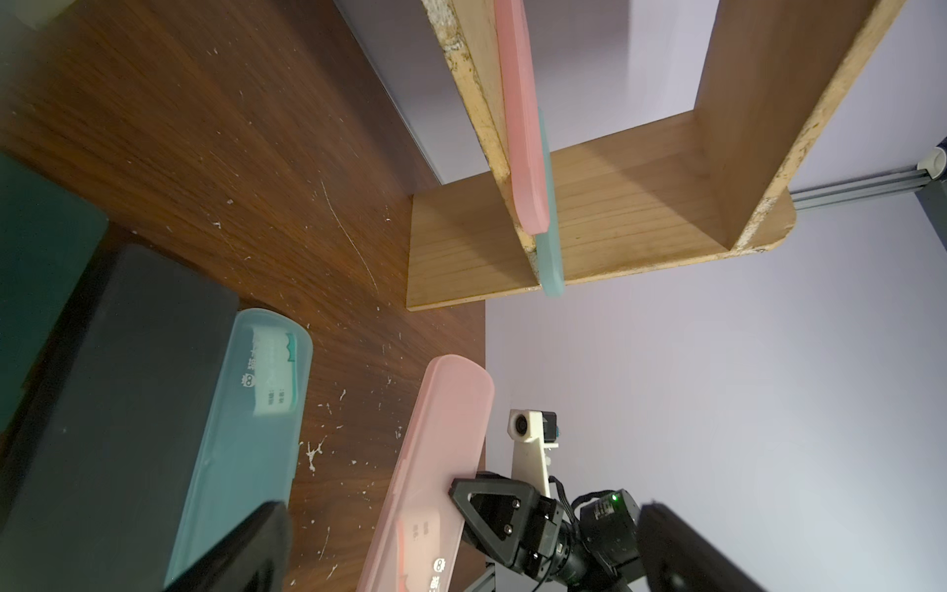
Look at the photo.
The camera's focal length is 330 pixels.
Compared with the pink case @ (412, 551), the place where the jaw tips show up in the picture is higher.
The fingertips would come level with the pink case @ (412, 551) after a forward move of 3.7 inches.
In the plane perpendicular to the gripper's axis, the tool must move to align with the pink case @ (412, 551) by 1.9 inches to the left and 7.1 inches down.
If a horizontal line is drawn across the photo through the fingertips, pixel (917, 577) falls below it.
